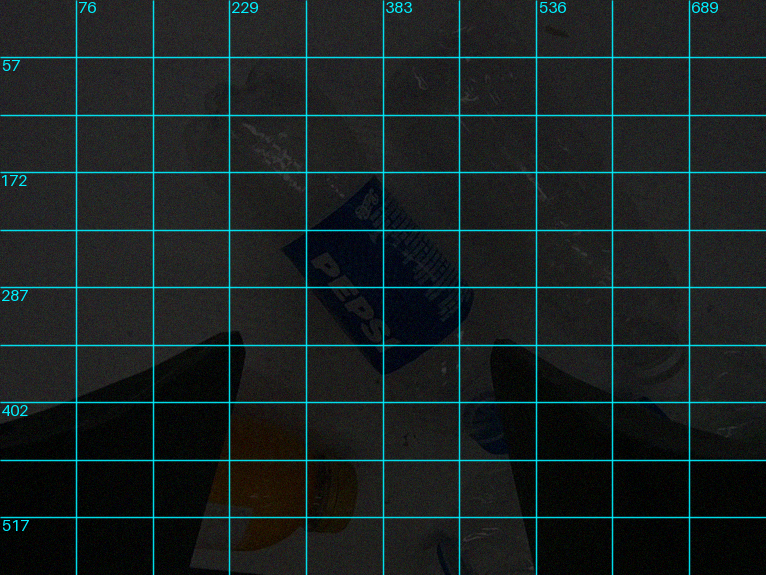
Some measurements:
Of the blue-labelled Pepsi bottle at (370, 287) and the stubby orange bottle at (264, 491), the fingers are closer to the blue-labelled Pepsi bottle.
